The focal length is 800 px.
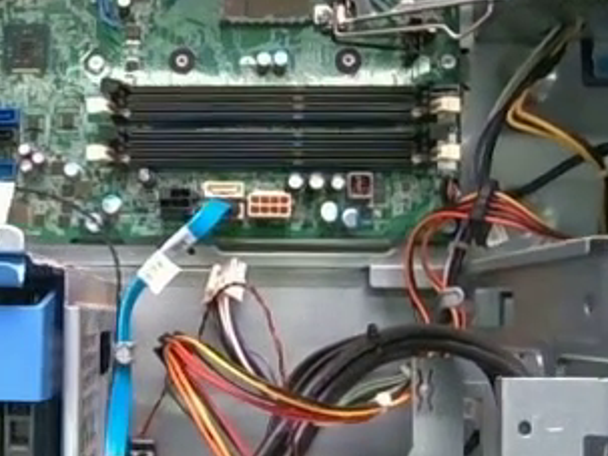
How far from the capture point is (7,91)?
0.351 metres

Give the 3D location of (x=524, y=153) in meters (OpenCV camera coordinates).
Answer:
(0.098, -0.033, 0.381)

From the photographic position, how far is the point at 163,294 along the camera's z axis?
359mm

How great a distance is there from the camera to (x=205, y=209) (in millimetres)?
309

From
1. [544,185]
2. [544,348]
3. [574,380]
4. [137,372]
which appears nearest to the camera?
[574,380]

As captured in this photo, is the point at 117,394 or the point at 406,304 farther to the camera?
the point at 406,304

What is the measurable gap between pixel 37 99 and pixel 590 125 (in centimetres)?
25.2

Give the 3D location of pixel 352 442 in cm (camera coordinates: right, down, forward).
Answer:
(2.2, 9.9, 36.6)

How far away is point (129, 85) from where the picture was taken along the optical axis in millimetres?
349

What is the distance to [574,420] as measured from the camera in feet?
0.702

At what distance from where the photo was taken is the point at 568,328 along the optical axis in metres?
0.256

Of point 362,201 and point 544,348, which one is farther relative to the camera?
point 362,201

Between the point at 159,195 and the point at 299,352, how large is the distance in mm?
95

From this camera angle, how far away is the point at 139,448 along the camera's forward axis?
1.073 ft

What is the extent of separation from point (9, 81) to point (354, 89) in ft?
0.511

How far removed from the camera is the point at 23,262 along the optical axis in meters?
0.210

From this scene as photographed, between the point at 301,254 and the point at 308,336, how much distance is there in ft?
0.123
